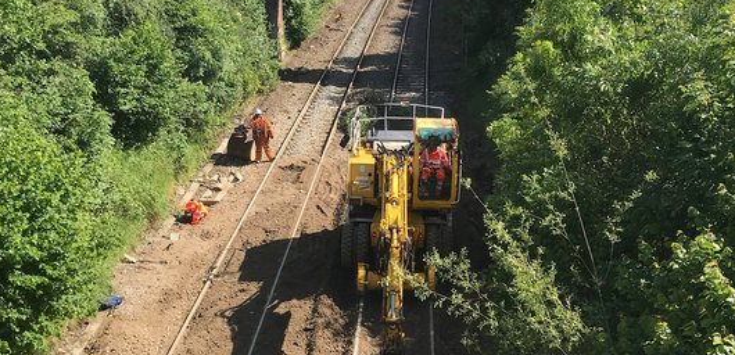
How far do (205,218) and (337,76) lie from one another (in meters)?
13.6

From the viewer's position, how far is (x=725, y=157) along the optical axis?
780 centimetres

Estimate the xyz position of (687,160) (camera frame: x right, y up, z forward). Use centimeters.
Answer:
(335, 18, 831)

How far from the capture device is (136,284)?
16.9 metres

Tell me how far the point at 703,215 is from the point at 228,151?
17559 millimetres

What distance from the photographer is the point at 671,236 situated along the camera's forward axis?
873 centimetres

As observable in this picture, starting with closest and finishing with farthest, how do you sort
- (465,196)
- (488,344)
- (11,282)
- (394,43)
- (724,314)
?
(724,314), (11,282), (488,344), (465,196), (394,43)

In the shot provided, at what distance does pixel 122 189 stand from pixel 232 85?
9.52 meters

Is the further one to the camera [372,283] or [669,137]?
[372,283]

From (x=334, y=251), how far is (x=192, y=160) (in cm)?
637

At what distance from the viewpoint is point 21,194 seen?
12252 millimetres

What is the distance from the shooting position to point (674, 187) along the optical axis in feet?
28.5

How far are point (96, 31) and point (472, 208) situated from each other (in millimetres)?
10381

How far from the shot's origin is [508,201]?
437 inches

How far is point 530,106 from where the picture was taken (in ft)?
44.2

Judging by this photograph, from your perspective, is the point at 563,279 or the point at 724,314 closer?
the point at 724,314

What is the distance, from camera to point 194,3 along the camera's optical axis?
25.5 metres

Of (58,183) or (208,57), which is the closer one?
(58,183)

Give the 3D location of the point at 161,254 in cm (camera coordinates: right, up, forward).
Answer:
(-468, -175, 1818)

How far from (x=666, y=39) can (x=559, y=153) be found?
2.22 m

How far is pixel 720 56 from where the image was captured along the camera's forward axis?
892 cm

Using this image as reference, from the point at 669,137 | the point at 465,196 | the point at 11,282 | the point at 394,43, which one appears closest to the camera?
the point at 669,137

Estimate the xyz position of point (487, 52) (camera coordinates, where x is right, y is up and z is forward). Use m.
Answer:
(4.16, 4.35, 27.62)
